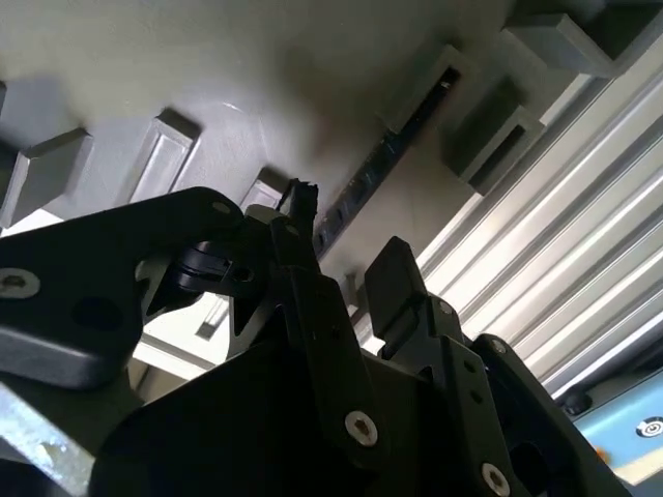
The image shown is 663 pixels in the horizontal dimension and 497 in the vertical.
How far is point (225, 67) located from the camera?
162 millimetres

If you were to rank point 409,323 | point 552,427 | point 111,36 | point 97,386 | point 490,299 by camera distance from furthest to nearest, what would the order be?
point 490,299 → point 111,36 → point 409,323 → point 552,427 → point 97,386

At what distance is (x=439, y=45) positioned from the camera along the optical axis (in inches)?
6.36

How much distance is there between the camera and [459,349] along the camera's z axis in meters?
0.096

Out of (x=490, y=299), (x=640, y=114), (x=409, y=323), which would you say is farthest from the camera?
(x=490, y=299)

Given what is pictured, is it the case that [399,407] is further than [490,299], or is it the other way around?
[490,299]

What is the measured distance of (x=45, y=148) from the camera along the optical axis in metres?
0.153

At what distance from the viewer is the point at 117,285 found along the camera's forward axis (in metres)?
0.071

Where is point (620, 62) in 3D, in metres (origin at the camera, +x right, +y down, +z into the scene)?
(0.095, -0.061, 0.133)

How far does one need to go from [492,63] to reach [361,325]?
0.447 feet

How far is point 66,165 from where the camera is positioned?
0.567 feet

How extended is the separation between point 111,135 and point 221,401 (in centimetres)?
15.1

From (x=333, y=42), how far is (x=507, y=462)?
0.151 metres

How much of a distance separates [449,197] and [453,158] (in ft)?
0.063

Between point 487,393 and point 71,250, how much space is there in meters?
0.086

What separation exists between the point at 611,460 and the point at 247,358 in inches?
11.21

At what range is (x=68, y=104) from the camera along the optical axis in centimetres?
16.7

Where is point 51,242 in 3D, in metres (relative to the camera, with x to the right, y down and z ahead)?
(-0.049, -0.001, 0.072)

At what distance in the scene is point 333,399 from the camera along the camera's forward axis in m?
0.066

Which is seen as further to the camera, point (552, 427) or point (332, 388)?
point (552, 427)

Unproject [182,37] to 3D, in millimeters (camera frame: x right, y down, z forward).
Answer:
(-57, -81, 157)

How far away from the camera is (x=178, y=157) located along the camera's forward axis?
0.572 ft

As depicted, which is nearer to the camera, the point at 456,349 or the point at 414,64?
the point at 456,349
